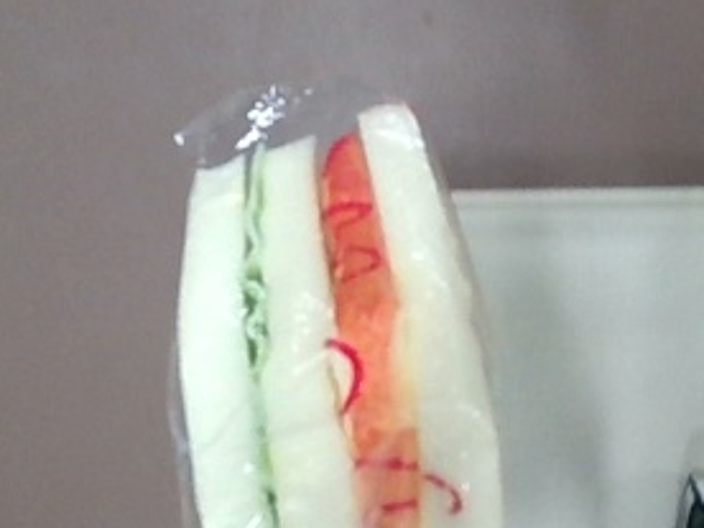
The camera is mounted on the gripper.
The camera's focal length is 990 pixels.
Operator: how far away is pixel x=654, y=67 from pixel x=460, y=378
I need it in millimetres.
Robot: 252
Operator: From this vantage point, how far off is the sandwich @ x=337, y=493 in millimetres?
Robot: 150
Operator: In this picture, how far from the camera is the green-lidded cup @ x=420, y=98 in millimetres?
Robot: Not visible.
